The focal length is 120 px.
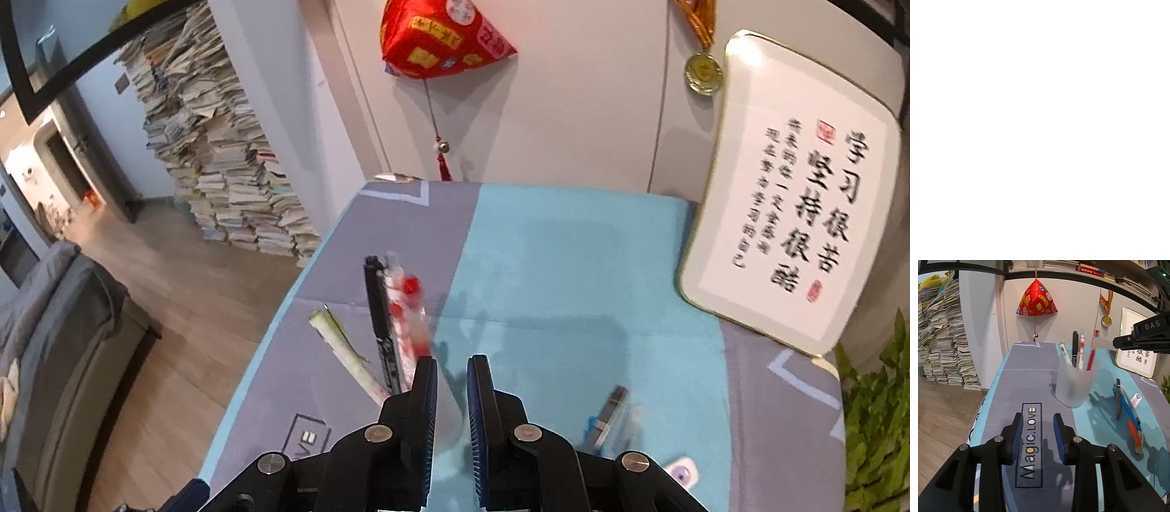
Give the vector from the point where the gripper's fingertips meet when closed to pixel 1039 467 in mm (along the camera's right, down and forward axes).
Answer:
(-1, 86, 15)

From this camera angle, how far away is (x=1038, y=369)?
0.33m

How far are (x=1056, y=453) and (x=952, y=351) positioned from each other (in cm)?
102.9

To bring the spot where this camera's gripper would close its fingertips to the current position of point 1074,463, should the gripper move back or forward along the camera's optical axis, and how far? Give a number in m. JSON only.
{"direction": "back", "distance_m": 0.063}

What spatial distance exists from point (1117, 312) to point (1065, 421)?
696 mm

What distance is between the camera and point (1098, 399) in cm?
25.9

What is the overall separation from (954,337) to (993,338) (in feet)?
1.30

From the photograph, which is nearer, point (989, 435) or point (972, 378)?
point (989, 435)

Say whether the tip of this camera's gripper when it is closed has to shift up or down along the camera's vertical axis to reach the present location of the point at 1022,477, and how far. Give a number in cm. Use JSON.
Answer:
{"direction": "down", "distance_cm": 9.5}

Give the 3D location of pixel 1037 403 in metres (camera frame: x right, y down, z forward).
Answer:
(-0.013, 0.035, 0.242)

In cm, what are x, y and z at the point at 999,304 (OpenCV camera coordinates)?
(-23.3, -43.9, 49.4)

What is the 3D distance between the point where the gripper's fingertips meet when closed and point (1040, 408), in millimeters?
103

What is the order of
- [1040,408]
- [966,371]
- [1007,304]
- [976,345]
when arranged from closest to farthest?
[1040,408] → [1007,304] → [976,345] → [966,371]

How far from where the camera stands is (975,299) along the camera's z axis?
42.2 centimetres

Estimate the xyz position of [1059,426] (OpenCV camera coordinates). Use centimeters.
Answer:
(1.4, 3.5, 9.8)

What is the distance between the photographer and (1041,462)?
0.504ft

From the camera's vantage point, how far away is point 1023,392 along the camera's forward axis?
0.26m

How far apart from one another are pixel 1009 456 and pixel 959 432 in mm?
858

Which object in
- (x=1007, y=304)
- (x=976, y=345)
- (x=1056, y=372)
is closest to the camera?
(x=1056, y=372)

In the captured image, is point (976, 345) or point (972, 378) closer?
point (976, 345)

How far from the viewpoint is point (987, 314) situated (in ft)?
1.62

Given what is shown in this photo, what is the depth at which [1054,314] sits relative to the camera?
0.56 meters

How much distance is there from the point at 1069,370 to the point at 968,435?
79.6 cm

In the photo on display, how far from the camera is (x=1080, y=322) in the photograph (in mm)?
579

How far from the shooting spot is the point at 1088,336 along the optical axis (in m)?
0.63

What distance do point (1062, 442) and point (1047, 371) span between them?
0.843ft

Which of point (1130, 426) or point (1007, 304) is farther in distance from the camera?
point (1007, 304)
